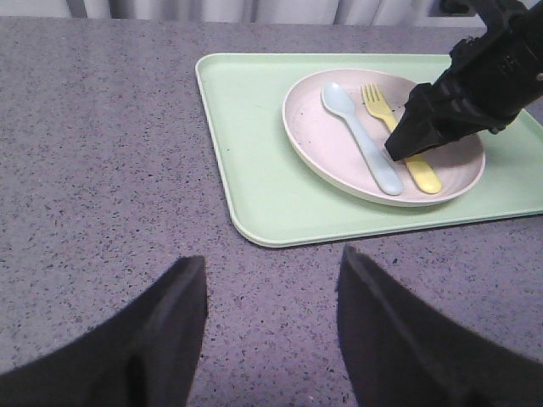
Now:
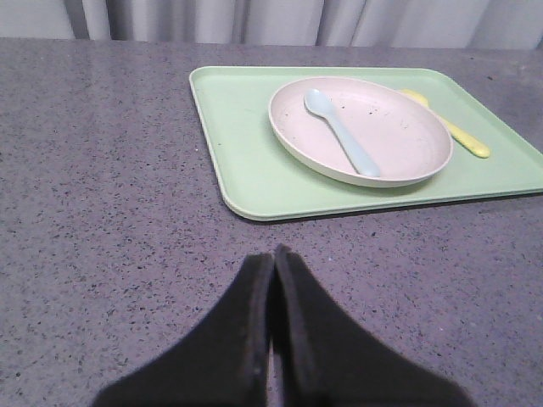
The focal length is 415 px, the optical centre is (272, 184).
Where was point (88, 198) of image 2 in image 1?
[85, 218]
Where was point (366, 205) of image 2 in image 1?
[388, 229]
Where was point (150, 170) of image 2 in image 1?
[152, 181]
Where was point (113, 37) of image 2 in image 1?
[113, 15]
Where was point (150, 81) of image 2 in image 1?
[153, 71]
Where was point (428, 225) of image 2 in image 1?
[454, 250]
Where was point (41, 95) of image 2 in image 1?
[33, 88]
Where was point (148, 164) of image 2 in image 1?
[150, 174]
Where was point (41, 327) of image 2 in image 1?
hidden
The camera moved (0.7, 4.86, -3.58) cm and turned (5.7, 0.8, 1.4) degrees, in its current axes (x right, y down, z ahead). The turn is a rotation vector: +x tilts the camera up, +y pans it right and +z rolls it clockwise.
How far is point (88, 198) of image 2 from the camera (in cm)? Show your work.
In image 1: (85, 218)
Lens distortion: small
Without the rotation = (85, 218) rotated by (-5.7, -0.8, -1.4) degrees = (77, 265)
Parallax in y = 265 - 198 = 67 px
Pixels from centre = 265 - 184 = 81 px
Depth = (focal length × move down - pixels from centre × move ahead) / parallax = (415 × 4.86 - 81 × (-3.58)) / 67 = (2016.9 - (-289.98)) / 67 = 2306.88 / 67 = 34.4 cm
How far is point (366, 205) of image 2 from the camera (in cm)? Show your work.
In image 1: (388, 229)
Lens distortion: small
Without the rotation = (388, 229) rotated by (-5.7, -0.8, -1.4) degrees = (385, 268)
Parallax in y = 268 - 205 = 63 px
Pixels from centre = 268 - 184 = 84 px
Depth = (focal length × move down - pixels from centre × move ahead) / parallax = (415 × 4.86 - 84 × (-3.58)) / 63 = (2016.9 - (-300.72)) / 63 = 2317.62 / 63 = 36.8 cm
